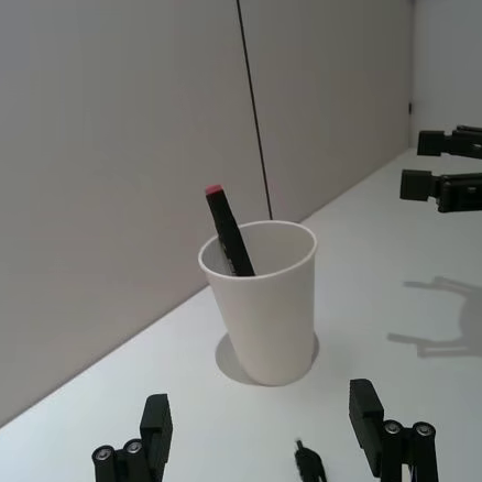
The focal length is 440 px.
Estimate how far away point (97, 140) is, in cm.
37.0
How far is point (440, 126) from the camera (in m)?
0.755
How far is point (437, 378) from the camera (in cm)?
33.9
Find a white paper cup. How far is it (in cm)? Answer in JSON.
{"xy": [266, 308], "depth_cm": 30.4}
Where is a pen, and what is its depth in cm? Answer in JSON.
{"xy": [232, 244], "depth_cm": 33.5}
